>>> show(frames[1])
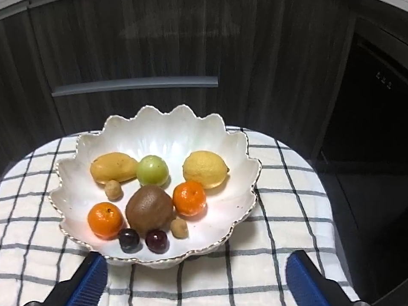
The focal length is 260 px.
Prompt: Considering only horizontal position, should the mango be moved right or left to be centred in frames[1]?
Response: Right.

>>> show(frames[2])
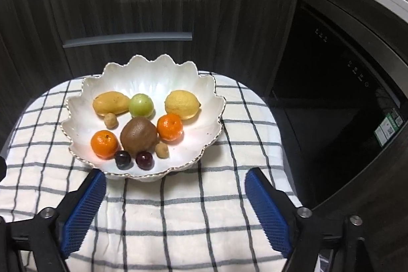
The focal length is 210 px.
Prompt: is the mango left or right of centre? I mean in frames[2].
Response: Left.

